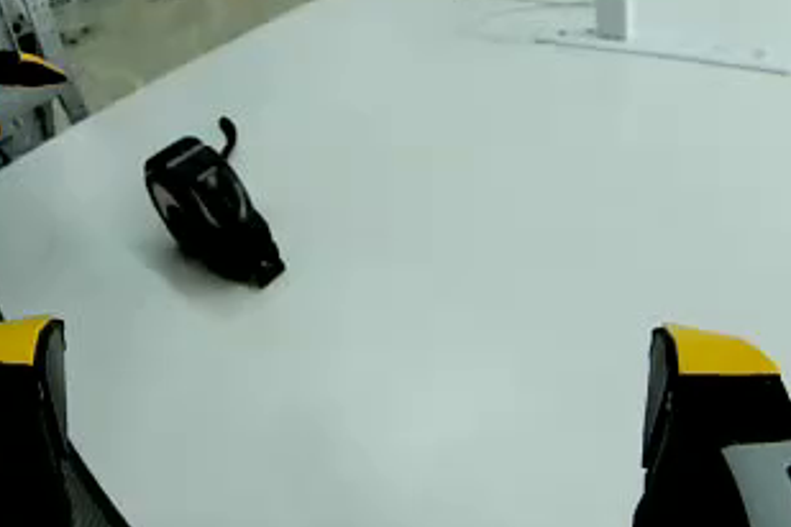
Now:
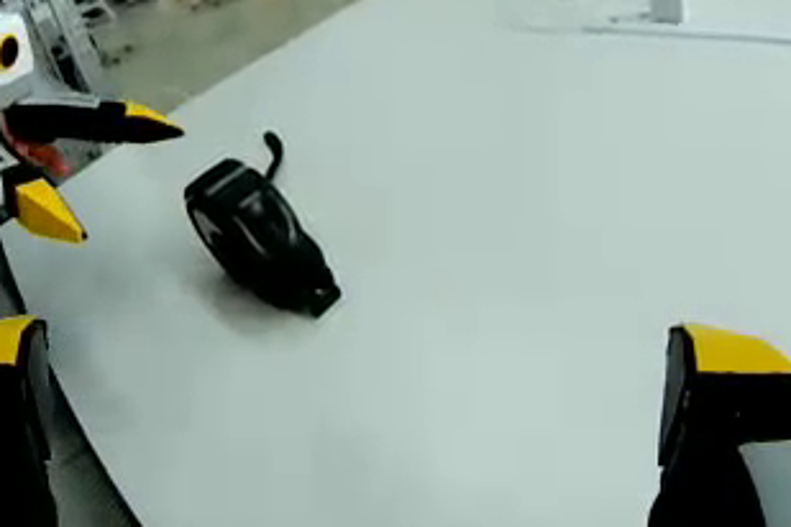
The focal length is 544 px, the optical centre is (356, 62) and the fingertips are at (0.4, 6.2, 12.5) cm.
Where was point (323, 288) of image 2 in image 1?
[268, 261]
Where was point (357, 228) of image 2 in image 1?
[308, 214]
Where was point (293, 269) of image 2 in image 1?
[241, 242]
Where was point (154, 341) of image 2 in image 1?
[106, 302]
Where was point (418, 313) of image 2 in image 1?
[359, 291]
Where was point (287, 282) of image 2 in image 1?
[236, 254]
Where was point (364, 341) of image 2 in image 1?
[316, 321]
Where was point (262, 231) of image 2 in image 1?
[215, 205]
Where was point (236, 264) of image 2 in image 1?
[188, 236]
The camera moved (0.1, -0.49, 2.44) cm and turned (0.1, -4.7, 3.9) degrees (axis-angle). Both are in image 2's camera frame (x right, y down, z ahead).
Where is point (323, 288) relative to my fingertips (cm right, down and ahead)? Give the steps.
In image 1: (268, 261)
Lens distortion: too large to triangulate
Depth ≈ 30.5 cm
Right of the camera ≈ -1.9 cm
Down from the camera ≈ 13.5 cm
Offset = (right, down, depth) − fingertips = (-1.9, 13.5, 30.5) − (0.4, 6.2, 12.5) = (-2.3, 7.3, 18.0) cm
Would the fingertips close on that exact spot? no
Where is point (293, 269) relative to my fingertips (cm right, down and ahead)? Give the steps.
In image 1: (241, 242)
Lens distortion: too large to triangulate
Depth ≈ 30.1 cm
Right of the camera ≈ -3.7 cm
Down from the camera ≈ 12.1 cm
Offset = (right, down, depth) − fingertips = (-3.7, 12.1, 30.1) − (0.4, 6.2, 12.5) = (-4.1, 5.9, 17.6) cm
Would the fingertips close on that exact spot? no
